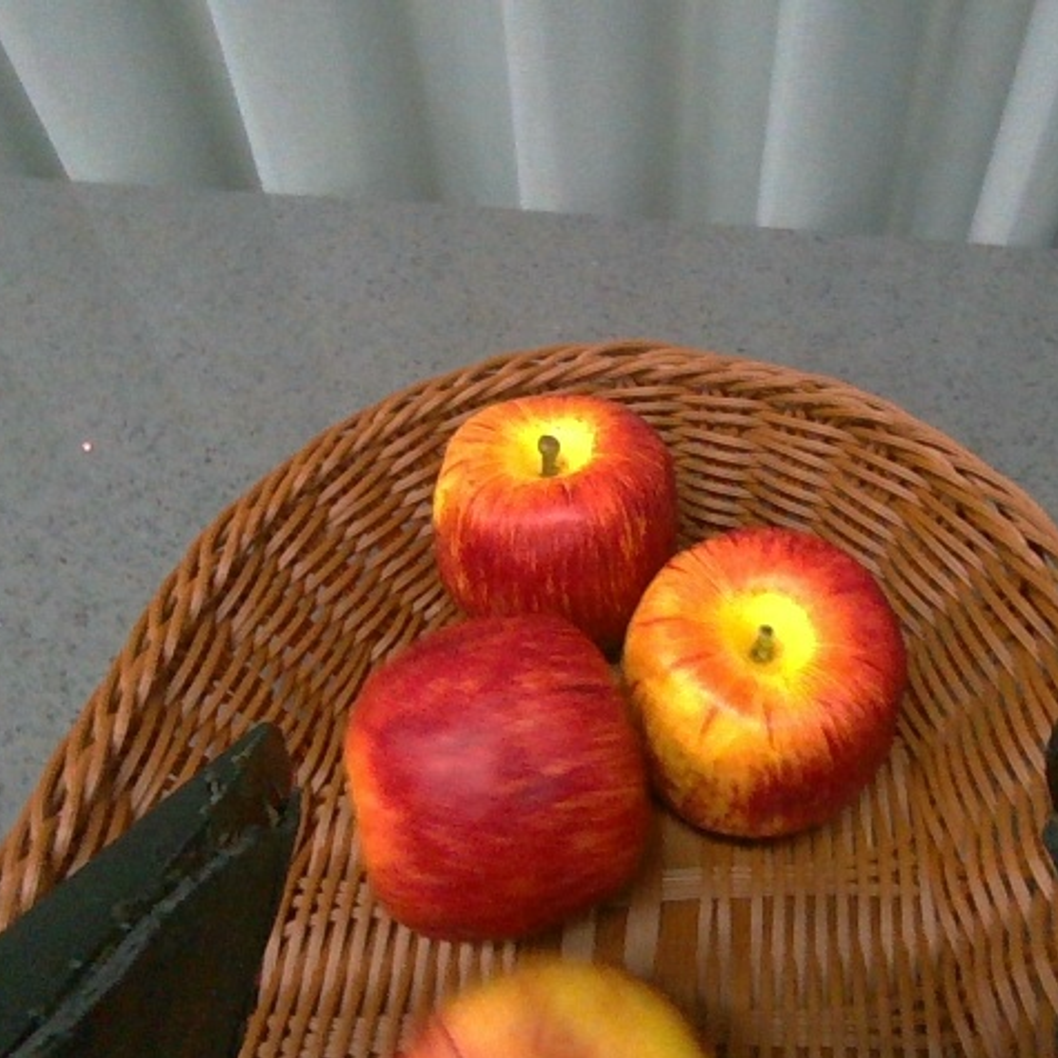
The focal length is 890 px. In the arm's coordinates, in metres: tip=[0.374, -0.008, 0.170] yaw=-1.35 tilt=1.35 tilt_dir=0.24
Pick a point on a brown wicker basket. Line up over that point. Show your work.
Brown wicker basket: pixel (907, 932)
Where the gripper would land: (639, 1012)
Error right in the picture: about 0.067 m
Error up in the picture: about 0.032 m
Picture right, in the arm's axes = (cos(yaw), sin(yaw)) = (cos(-1.35), sin(-1.35)) = (0.219, -0.976)
Picture up, in the arm's axes = (-sin(yaw), cos(yaw)) = (0.976, 0.219)
Move = error right * picture right + error up * picture up = 0.067 * (0.219, -0.976) + 0.032 * (0.976, 0.219) = (0.046, -0.058) m
Goal = tip + move = (0.374, -0.008) + (0.046, -0.058) = (0.420, -0.066) m
Length of the move = sqrt(0.046^2 + (-0.058)^2) = 0.074 m
Lined up already (within 0.02 m)? 0.074 >= 0.02, so no
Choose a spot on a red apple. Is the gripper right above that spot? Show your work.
Red apple: pixel (763, 654)
Where the gripper would land: (639, 1012)
Error right in the picture: about 0.030 m
Error up in the picture: about 0.068 m
Picture right, in the arm's axes = (cos(yaw), sin(yaw)) = (cos(-1.35), sin(-1.35)) = (0.219, -0.976)
Picture up, in the arm's axes = (-sin(yaw), cos(yaw)) = (0.976, 0.219)
Move = error right * picture right + error up * picture up = 0.030 * (0.219, -0.976) + 0.068 * (0.976, 0.219) = (0.073, -0.014) m
Goal = tip + move = (0.374, -0.008) + (0.073, -0.014) = (0.447, -0.022) m
Length of the move = sqrt(0.073^2 + (-0.014)^2) = 0.074 m
Lined up (within 0.02 m)? 0.074 >= 0.02, so no
